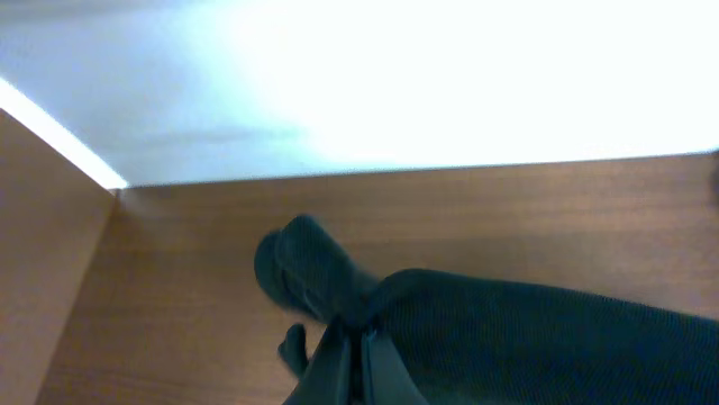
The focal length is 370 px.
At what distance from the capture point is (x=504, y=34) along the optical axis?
46.1cm

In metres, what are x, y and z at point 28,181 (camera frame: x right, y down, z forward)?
(-0.517, -0.034, 0.563)

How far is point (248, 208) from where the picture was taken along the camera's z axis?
0.699 m

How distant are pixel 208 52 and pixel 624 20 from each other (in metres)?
0.529

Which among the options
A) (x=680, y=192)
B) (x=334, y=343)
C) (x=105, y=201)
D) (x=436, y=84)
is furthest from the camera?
(x=105, y=201)

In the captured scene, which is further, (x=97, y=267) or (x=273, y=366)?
(x=97, y=267)

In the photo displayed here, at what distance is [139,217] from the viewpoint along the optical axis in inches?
28.05

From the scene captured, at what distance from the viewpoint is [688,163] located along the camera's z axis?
25.72 inches

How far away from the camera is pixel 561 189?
65.3 cm

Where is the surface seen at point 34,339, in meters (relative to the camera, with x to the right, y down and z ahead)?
(-0.505, 0.210, 0.559)

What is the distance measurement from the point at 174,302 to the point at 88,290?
171 millimetres

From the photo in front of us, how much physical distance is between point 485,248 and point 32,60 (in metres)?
0.718

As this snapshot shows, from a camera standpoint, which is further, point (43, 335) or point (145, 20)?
point (43, 335)

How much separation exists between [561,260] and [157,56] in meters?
0.670

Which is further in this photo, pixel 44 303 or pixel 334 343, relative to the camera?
pixel 44 303

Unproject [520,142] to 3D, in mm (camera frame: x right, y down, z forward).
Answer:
(284, -108, 642)

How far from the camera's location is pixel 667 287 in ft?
1.798

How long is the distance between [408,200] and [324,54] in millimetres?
302

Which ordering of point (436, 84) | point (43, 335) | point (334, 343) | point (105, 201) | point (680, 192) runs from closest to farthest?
point (334, 343)
point (436, 84)
point (43, 335)
point (680, 192)
point (105, 201)

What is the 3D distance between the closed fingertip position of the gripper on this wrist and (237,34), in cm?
46.5

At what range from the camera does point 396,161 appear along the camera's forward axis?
0.689 m

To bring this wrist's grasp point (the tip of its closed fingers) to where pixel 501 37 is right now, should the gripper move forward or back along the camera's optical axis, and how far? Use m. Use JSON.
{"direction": "forward", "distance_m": 0.369}

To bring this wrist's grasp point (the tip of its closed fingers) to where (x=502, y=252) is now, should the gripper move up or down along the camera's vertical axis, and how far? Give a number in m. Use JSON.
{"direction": "down", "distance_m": 0.048}

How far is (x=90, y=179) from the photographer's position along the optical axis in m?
0.679

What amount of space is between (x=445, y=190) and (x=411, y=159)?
8.6 centimetres

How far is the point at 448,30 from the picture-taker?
45.7 cm

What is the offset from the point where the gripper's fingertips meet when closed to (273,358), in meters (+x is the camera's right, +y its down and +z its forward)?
(-0.131, 0.202, 0.458)
